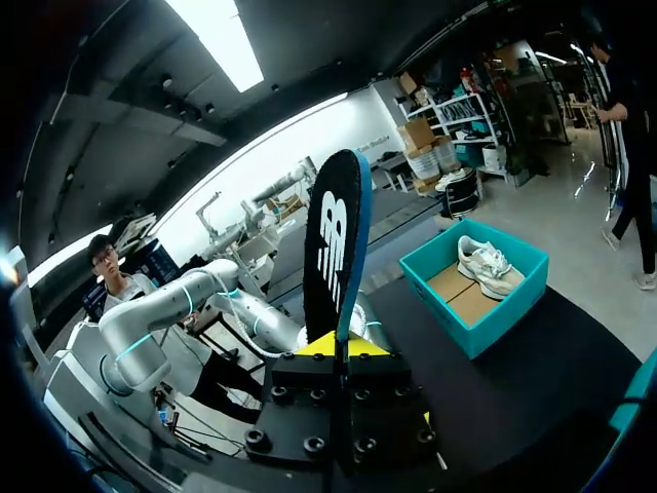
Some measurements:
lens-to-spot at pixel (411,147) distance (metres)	2.40
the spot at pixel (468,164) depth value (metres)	2.97
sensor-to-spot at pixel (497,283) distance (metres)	0.48
